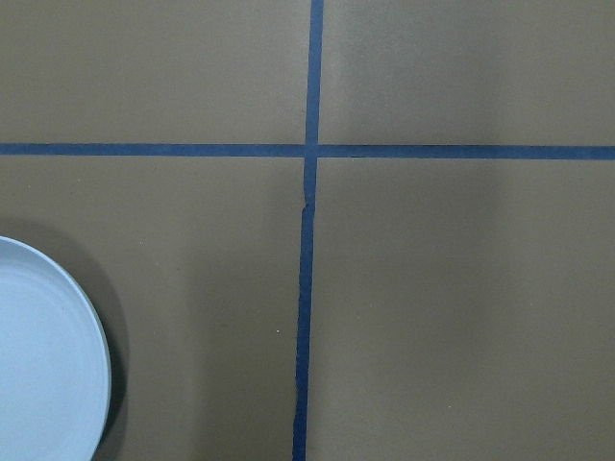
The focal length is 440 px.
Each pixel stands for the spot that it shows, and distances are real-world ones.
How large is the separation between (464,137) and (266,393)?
247 millimetres

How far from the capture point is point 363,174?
0.344m

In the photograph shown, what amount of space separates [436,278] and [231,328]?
0.163 metres

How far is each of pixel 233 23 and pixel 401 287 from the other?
0.251 metres

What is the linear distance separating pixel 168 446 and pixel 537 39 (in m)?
0.423

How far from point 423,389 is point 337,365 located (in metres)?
0.065

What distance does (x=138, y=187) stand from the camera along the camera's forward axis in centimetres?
36.4

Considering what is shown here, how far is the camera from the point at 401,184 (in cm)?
34.0

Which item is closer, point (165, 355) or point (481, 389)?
point (481, 389)

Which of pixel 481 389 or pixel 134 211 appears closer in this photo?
pixel 481 389

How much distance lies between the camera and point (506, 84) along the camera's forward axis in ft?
1.102

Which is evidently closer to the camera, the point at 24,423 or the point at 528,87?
the point at 528,87

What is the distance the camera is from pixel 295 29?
35.7 cm

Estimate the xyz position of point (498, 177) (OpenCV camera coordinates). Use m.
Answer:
(0.142, -0.039, 0.332)

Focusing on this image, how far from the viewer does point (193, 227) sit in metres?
0.356

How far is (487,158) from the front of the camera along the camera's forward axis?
13.16 inches

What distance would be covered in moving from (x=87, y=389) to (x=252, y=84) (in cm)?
27.7

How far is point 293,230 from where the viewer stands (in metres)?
0.347

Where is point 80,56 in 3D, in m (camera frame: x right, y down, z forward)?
(-0.194, -0.147, 0.376)

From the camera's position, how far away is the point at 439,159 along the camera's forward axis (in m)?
0.338

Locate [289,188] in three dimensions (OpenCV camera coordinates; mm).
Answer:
(-15, -32, 350)
